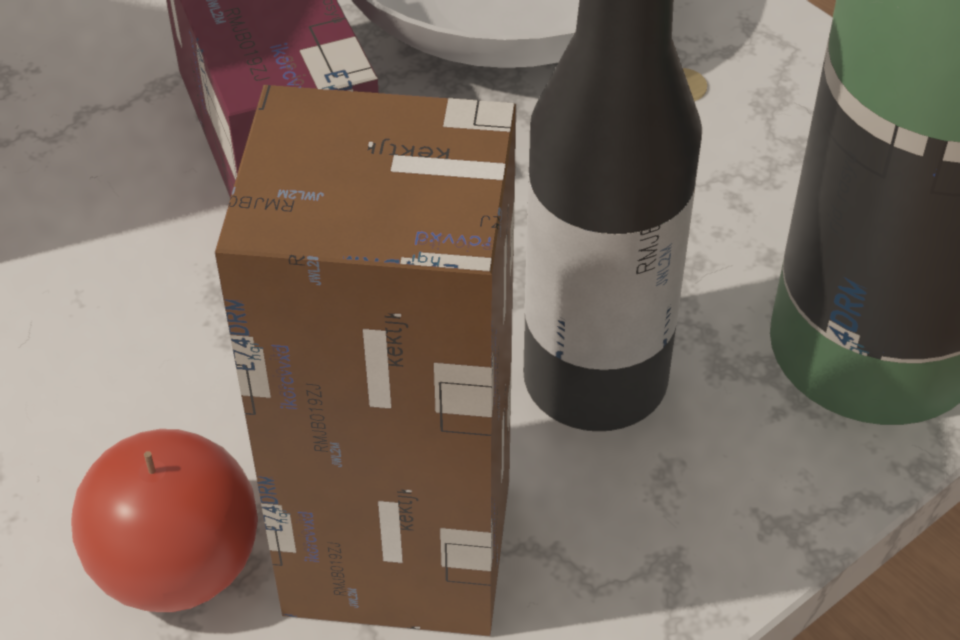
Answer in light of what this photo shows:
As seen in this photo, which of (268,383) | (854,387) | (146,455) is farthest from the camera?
(854,387)

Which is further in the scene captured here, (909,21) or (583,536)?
(583,536)

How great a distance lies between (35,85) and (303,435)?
354mm

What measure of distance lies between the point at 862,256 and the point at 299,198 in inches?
9.09

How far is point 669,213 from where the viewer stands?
1.871 feet

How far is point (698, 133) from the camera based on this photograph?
563 millimetres

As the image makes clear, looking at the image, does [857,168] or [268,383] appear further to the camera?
[857,168]

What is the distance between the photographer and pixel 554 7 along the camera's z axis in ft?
2.698

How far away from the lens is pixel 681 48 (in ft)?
2.651

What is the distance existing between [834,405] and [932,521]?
0.061 m

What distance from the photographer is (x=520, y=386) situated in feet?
2.204

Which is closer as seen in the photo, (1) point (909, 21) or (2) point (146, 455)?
(1) point (909, 21)

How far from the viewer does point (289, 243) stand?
45.3 centimetres

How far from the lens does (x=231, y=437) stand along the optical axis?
65.5 cm

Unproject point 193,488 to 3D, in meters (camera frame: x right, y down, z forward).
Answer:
(-0.099, 0.058, 0.569)

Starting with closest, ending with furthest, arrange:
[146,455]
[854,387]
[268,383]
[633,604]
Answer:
[268,383] < [146,455] < [633,604] < [854,387]

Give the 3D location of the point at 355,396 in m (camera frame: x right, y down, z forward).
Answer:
(-0.038, 0.023, 0.495)

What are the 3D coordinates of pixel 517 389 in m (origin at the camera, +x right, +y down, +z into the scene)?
(0.015, 0.028, 0.671)

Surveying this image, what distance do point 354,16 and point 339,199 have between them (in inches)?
14.98

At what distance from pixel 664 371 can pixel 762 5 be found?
0.864 ft

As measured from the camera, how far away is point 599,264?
58.1cm

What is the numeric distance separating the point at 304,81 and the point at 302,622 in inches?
8.73

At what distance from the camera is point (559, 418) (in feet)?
2.157
